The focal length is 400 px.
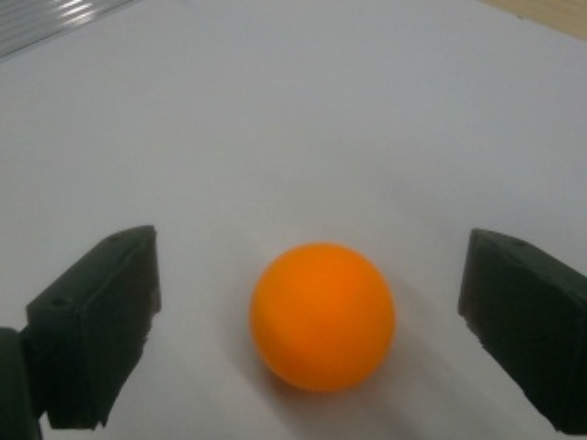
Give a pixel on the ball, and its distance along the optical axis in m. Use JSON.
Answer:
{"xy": [323, 314], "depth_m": 0.100}

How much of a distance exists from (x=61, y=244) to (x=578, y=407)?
16.6 cm

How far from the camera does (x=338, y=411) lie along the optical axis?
122mm

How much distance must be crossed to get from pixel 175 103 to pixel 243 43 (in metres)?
0.061

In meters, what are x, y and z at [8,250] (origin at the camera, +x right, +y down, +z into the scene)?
(-0.114, 0.012, 0.153)

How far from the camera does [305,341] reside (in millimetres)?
101

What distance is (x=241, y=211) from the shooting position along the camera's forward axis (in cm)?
16.3

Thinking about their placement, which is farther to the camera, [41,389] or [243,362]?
[243,362]

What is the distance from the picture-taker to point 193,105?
0.200 metres

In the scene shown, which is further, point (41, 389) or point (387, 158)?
point (387, 158)

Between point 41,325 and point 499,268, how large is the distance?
0.083m

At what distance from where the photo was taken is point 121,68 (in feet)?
0.712

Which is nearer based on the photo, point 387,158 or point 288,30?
point 387,158

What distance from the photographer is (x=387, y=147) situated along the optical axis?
18.2 centimetres

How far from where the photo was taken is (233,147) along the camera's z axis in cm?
18.3

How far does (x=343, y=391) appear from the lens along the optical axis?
0.125m

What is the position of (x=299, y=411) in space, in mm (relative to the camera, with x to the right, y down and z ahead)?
(2, 58, 121)

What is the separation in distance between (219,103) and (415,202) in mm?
107
